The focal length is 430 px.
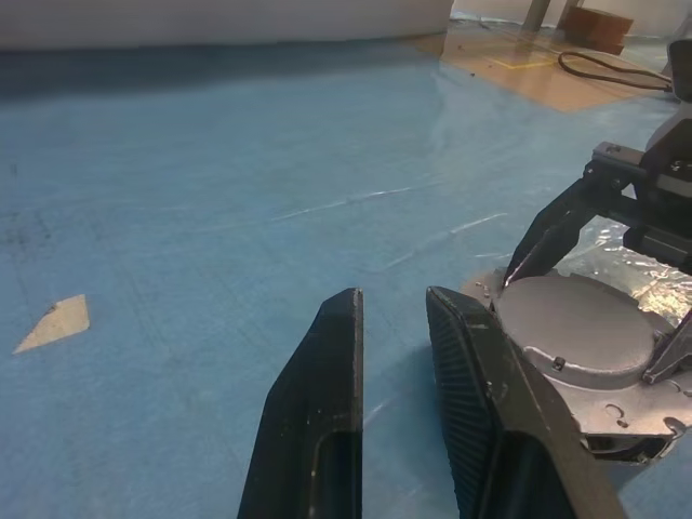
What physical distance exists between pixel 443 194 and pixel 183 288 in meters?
0.204

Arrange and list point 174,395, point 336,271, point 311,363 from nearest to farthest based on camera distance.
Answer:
point 311,363 → point 174,395 → point 336,271

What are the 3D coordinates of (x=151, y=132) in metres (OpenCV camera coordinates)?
(-0.164, -0.111, 0.356)

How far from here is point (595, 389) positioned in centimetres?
14.7

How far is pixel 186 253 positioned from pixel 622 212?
22.7cm

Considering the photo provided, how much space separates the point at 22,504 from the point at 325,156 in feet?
0.953

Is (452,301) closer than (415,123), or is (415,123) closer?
(452,301)

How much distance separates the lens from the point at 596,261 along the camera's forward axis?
0.285m

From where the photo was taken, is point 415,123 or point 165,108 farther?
point 415,123

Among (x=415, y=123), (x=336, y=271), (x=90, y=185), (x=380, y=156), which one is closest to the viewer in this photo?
(x=336, y=271)

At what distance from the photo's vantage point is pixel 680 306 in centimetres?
25.6

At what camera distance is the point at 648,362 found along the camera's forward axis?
150mm

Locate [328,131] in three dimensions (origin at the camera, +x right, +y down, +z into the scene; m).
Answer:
(-0.017, -0.123, 0.397)

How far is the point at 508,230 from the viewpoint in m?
0.296

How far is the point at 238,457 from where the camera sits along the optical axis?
157 millimetres

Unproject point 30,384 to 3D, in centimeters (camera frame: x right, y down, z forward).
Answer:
(-12.9, 5.0, 17.1)

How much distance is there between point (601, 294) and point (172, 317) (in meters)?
0.194

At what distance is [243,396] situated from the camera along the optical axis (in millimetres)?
177

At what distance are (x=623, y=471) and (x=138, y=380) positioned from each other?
0.200 meters

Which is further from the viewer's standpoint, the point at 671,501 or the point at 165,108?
the point at 165,108

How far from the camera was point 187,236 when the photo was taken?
0.835ft

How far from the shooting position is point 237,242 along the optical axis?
25.5cm

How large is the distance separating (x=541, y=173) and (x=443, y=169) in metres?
0.093
